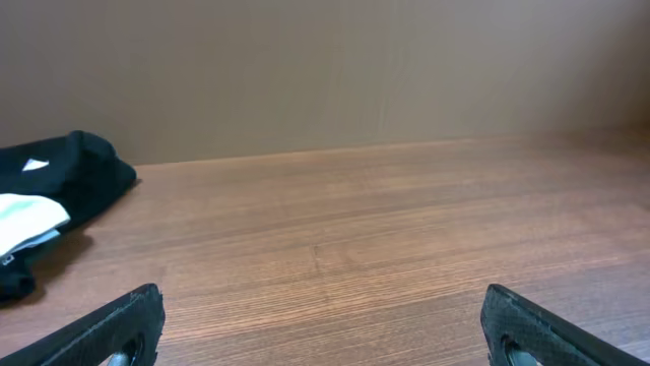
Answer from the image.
**Question:** What's the straight-line gap from fingertip to the cloth at (33,214) in cm? Just the number.
**Answer:** 40.4

